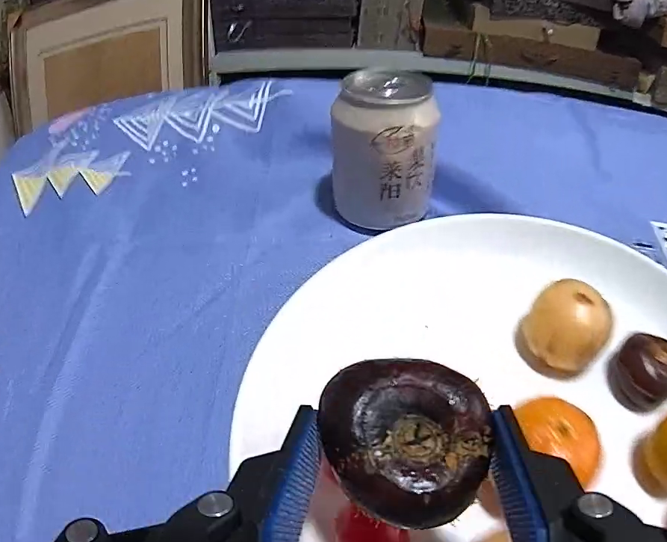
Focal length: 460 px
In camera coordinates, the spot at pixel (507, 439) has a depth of 0.095 m.
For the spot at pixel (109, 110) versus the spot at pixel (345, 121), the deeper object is the spot at pixel (109, 110).
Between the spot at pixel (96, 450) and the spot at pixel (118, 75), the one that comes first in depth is the spot at pixel (96, 450).
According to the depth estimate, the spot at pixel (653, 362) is 0.176 m from the camera.
